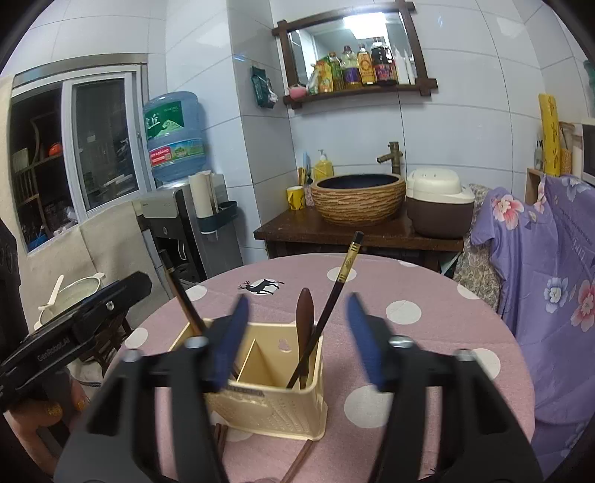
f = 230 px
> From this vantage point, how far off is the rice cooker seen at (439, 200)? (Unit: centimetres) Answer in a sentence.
Relative to the camera, the rice cooker seen at (439, 200) sits at a depth of 54.7 cm.
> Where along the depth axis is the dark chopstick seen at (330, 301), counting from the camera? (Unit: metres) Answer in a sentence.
The camera is separated from the dark chopstick seen at (330, 301) by 0.176 m.
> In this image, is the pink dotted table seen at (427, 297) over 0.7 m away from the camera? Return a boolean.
False
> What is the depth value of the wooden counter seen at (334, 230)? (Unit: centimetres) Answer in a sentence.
From the viewpoint of this photo, the wooden counter seen at (334, 230) is 80.8 cm away.
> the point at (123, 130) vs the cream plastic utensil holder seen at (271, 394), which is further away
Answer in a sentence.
For the point at (123, 130) versus the cream plastic utensil holder seen at (271, 394), the deeper object is the point at (123, 130).
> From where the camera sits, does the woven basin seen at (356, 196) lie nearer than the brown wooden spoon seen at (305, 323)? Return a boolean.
False
